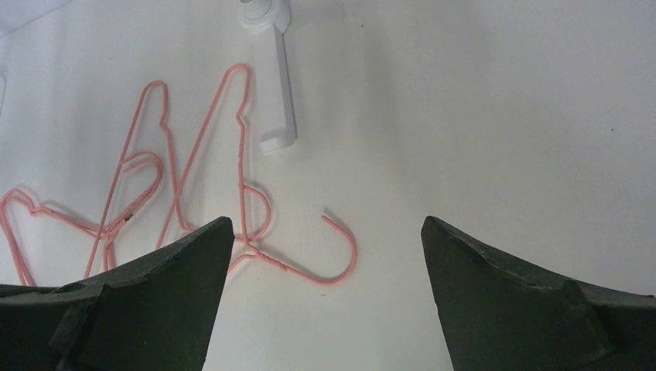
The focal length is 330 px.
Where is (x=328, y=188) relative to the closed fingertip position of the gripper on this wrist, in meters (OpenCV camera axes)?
(-0.001, -0.014, 0.162)

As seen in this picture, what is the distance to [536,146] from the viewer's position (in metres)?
0.26

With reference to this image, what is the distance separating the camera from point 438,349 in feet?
0.81

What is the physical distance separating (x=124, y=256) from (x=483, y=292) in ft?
1.28

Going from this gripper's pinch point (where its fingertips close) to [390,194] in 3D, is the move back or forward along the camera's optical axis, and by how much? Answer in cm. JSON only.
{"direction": "forward", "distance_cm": 14.2}

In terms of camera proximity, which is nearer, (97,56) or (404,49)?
(404,49)

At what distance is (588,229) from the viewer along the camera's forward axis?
23.7 centimetres

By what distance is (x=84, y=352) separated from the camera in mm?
60

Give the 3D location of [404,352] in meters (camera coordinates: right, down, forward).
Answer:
(0.056, 0.127, 0.252)

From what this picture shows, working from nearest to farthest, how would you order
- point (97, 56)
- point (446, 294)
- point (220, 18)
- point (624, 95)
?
point (446, 294) → point (624, 95) → point (220, 18) → point (97, 56)

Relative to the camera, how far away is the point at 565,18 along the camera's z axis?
11.27 inches

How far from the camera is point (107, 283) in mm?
77

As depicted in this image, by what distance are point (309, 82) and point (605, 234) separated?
0.940 ft

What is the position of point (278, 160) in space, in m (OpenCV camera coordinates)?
(-0.053, -0.026, 0.338)

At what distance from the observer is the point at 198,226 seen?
0.35 metres

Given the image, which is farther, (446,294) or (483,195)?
(483,195)

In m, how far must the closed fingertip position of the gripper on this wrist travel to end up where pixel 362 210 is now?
0.15

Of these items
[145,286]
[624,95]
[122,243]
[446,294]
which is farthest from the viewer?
[122,243]

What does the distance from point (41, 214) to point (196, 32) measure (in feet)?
1.03

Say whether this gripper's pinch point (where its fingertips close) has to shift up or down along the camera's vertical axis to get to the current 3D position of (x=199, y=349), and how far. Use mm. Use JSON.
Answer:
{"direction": "down", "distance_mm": 38}

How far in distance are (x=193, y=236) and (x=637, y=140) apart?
30.7 cm

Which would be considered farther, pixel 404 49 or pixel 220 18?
pixel 220 18

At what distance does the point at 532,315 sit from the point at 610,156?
24.8 centimetres

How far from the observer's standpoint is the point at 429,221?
5.59 inches

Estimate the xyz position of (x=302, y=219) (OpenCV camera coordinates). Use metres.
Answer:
(-0.027, 0.032, 0.311)

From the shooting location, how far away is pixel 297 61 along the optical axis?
0.37m

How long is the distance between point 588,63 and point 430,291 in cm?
22.6
